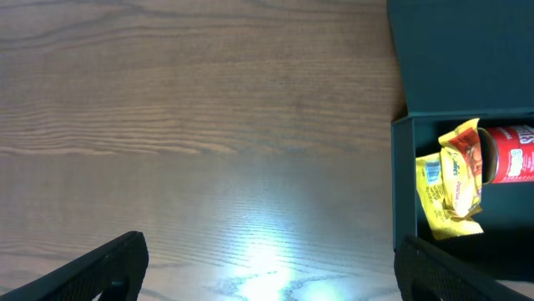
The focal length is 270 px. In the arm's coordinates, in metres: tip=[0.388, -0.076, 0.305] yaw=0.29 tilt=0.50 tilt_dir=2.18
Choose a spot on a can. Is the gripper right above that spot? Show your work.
Can: pixel (506, 141)
Going straight down, the gripper lands at: (303, 176)
Offset right in the image ≈ 0.222 m
Offset up in the image ≈ 0.049 m
Image right, in the arm's axes = (cos(yaw), sin(yaw)) = (cos(0.29), sin(0.29)) = (0.958, 0.286)
Image up, in the arm's axes = (-sin(yaw), cos(yaw)) = (-0.286, 0.958)
Move = offset right · image right + offset up · image up = 0.222 · (0.958, 0.286) + 0.049 · (-0.286, 0.958) = (0.199, 0.110) m
Target = tip + move = (0.388, -0.076) + (0.199, 0.110) = (0.587, 0.034) m
Length of the move = √(0.199² + 0.110²) = 0.227 m
Lined up (within 0.02 m)? 0.227 ≥ 0.02, so no
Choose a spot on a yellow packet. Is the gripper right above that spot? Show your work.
Yellow packet: pixel (459, 141)
Going straight down, the gripper lands at: (303, 176)
Offset right in the image ≈ 0.181 m
Offset up in the image ≈ 0.049 m
Image right, in the arm's axes = (cos(yaw), sin(yaw)) = (cos(0.29), sin(0.29)) = (0.958, 0.286)
Image up, in the arm's axes = (-sin(yaw), cos(yaw)) = (-0.286, 0.958)
Move = offset right · image right + offset up · image up = 0.181 · (0.958, 0.286) + 0.049 · (-0.286, 0.958) = (0.159, 0.099) m
Target = tip + move = (0.388, -0.076) + (0.159, 0.099) = (0.547, 0.023) m
Length of the move = √(0.159² + 0.099²) = 0.187 m
Lined up (within 0.02 m)? 0.187 ≥ 0.02, so no
